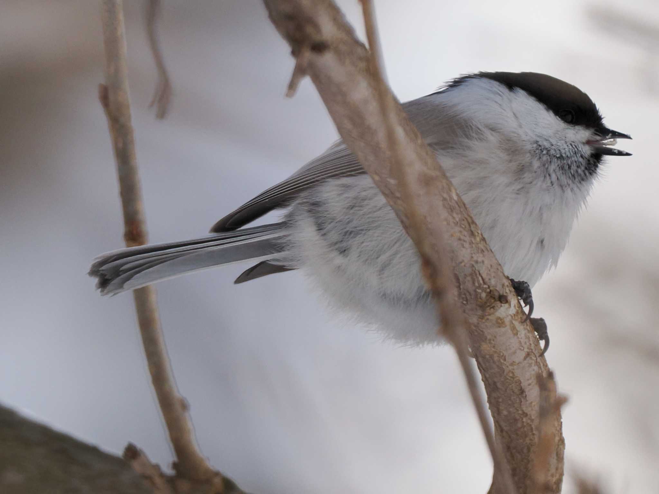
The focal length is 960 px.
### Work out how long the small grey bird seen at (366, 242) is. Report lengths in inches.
4.8 inches

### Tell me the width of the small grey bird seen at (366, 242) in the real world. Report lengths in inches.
2.1 inches

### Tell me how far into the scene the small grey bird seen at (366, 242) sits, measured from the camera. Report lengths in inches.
8.3 inches

